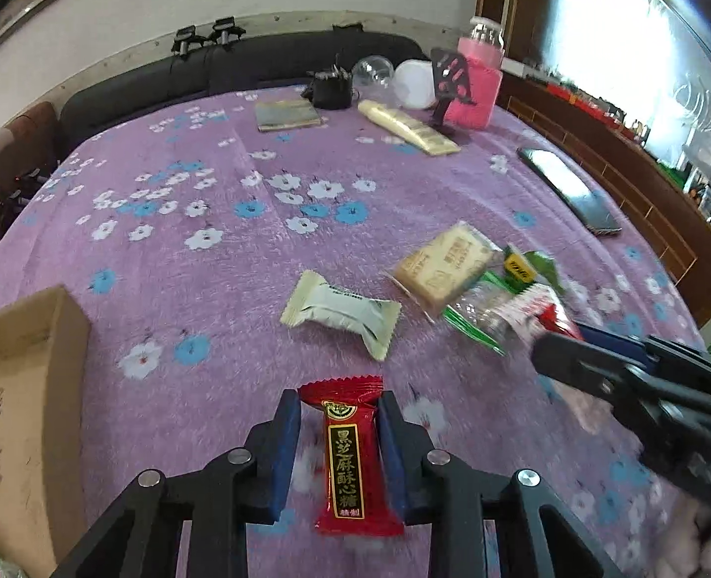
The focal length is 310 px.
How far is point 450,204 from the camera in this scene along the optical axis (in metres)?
0.240

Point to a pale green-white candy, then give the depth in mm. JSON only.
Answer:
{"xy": [344, 312], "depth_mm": 141}

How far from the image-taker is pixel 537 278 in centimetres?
15.6

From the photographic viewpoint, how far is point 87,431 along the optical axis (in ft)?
0.324

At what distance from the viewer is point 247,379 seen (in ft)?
0.436

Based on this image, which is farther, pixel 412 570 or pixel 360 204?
pixel 360 204

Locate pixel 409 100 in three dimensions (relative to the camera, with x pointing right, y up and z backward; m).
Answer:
(0.086, 0.292, -0.401)

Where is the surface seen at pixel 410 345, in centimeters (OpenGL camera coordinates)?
(2.9, -2.9, -15.3)

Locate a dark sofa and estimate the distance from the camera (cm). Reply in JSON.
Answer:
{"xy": [242, 77], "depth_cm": 98.1}

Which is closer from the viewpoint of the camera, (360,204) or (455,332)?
(455,332)

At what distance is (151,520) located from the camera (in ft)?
0.133

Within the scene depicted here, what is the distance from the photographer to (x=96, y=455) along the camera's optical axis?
0.304ft

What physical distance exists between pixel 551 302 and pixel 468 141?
31.0cm

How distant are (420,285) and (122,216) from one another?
0.255 metres

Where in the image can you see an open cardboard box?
[5,424]

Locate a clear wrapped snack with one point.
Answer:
(482, 310)

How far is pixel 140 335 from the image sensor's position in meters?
0.140

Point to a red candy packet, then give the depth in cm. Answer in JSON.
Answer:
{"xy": [349, 453], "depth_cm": 9.7}

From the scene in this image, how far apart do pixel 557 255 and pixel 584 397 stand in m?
0.165

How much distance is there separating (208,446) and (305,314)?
78 millimetres

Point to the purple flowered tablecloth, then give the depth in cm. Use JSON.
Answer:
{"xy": [222, 255], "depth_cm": 18.2}

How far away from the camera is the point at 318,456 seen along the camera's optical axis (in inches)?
4.47

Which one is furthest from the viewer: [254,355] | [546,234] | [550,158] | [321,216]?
[550,158]
